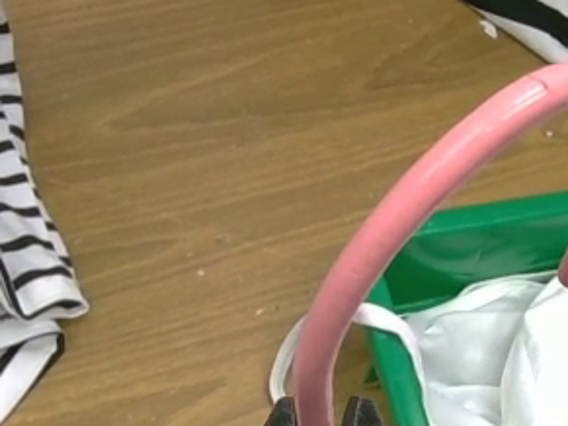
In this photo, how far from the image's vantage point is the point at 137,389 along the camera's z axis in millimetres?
331

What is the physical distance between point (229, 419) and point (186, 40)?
0.689 ft

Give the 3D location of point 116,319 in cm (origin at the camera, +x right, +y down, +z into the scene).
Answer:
(-7.4, 4.8, 34.8)

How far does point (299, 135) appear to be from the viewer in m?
0.404

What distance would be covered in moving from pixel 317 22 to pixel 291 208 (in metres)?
0.121

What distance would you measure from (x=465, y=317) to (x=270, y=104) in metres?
0.156

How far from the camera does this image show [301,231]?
0.376m

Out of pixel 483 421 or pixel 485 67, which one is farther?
pixel 485 67

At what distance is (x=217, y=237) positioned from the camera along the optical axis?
0.372m

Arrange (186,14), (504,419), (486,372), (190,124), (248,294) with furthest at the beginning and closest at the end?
1. (186,14)
2. (190,124)
3. (248,294)
4. (486,372)
5. (504,419)

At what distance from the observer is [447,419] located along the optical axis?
290 mm

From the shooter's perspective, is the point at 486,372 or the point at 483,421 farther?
the point at 486,372

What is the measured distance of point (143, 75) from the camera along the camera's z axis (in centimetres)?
41.8

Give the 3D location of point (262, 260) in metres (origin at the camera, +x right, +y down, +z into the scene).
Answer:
(-0.010, 0.023, 0.366)

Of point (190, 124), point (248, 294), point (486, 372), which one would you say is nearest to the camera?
point (486, 372)

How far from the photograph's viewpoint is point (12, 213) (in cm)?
34.9

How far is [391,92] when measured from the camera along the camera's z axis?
1.386 ft

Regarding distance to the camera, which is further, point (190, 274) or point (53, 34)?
point (53, 34)

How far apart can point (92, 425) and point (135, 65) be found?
0.191 metres

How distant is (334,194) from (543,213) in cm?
11.0

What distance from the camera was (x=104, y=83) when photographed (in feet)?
1.357

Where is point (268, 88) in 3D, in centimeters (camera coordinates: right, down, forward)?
(-0.7, -6.4, 41.8)

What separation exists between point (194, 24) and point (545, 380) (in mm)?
268
